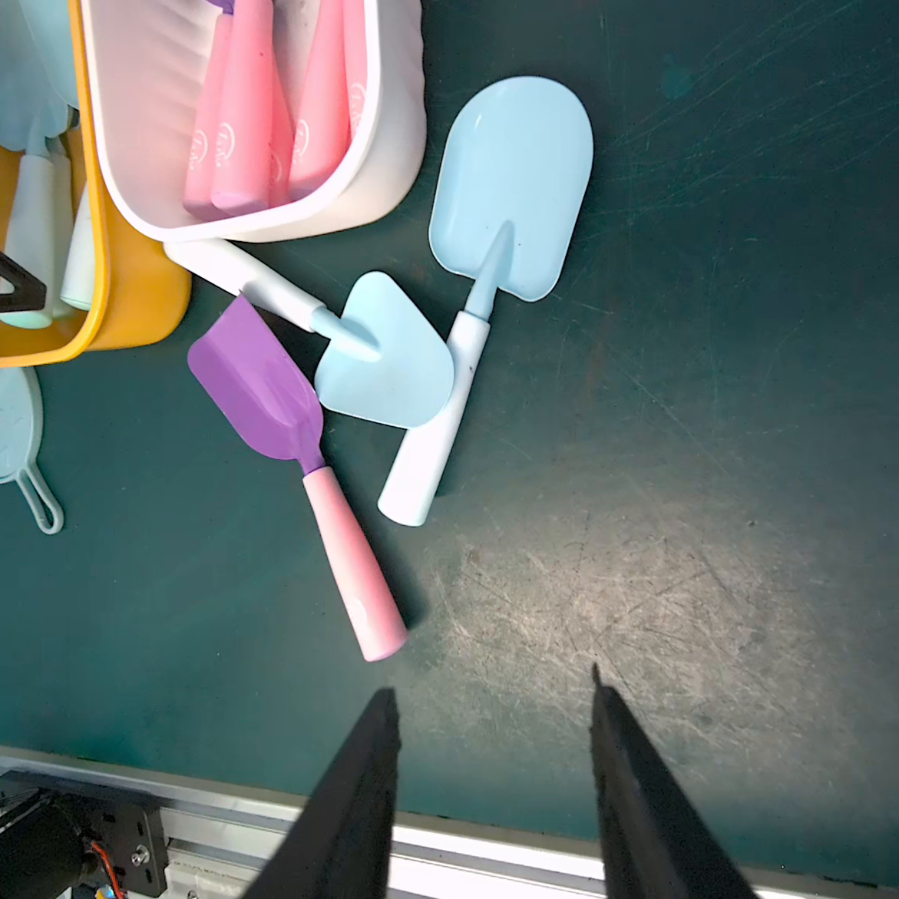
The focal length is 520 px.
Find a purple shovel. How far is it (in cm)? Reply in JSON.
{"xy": [246, 371], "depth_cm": 29.9}
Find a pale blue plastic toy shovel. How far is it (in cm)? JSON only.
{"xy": [517, 156], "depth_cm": 23.6}
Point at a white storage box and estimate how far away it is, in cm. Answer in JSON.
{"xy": [148, 38], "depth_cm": 27.1}
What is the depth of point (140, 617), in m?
0.375
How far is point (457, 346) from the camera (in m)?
0.252
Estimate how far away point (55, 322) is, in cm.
34.1
